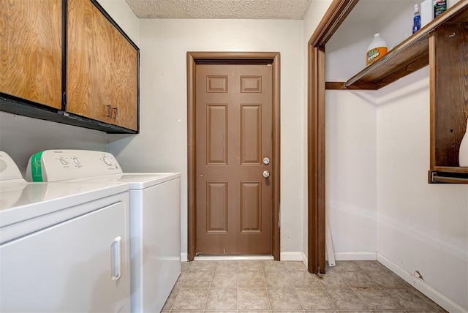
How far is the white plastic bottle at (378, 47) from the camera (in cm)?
170.6
